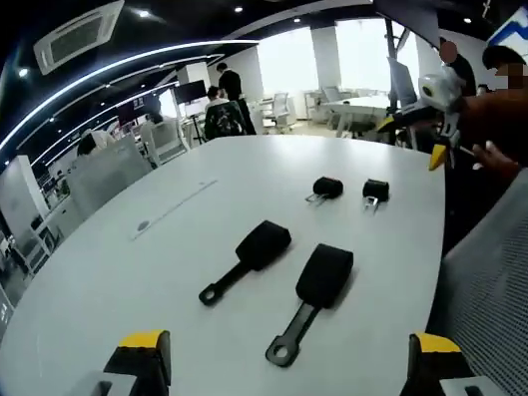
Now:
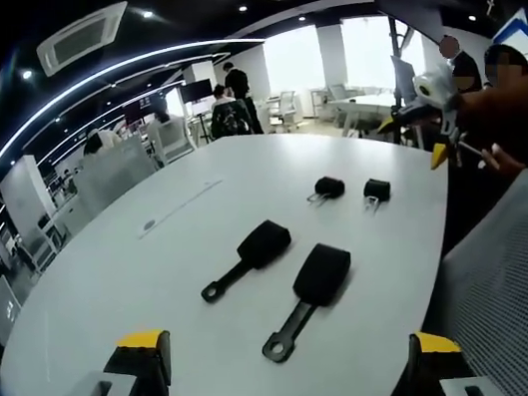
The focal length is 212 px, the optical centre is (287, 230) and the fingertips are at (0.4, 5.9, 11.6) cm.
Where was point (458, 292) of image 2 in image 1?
[459, 293]
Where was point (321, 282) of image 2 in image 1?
[324, 283]
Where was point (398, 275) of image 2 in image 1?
[400, 278]
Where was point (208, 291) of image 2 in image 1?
[206, 294]
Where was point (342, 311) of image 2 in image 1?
[346, 314]
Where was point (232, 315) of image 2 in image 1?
[231, 319]
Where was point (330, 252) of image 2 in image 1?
[332, 253]
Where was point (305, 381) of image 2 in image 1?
[311, 386]
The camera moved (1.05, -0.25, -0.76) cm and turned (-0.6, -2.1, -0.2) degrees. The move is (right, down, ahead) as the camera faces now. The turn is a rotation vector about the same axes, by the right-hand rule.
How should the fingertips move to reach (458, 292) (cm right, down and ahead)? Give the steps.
Match in image 1: (459, 293)
Lens distortion: too large to triangulate
Depth by eye ≈ 18.6 cm
Right of the camera ≈ 20.8 cm
Down from the camera ≈ 7.5 cm
Offset = (right, down, depth) - fingertips = (20.8, 7.5, 18.6) - (0.4, 5.9, 11.6) = (20.4, 1.6, 7.0) cm
Between the fingers? no
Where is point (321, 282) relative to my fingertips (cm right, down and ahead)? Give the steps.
Match in image 1: (324, 283)
Lens distortion: small
Corrected for the turn = (324, 283) rotated by (0.6, 2.1, 0.2) degrees = (332, 281)
Shift in x = 332 - 321 = 11 px
Pixels from centre = 332 - 287 = 45 px
Depth = (focal length × move right - pixels from centre × move ahead) / shift = (212 × 1.05 - 45 × (-0.76)) / 11 = (222.6 - (-34.2)) / 11 = 256.8 / 11 = 23.3 cm
Right of the camera ≈ 3.9 cm
Down from the camera ≈ 5.9 cm
Offset = (right, down, depth) - fingertips = (3.9, 5.9, 23.3) - (0.4, 5.9, 11.6) = (3.5, 0.0, 11.7) cm
Between the fingers? no
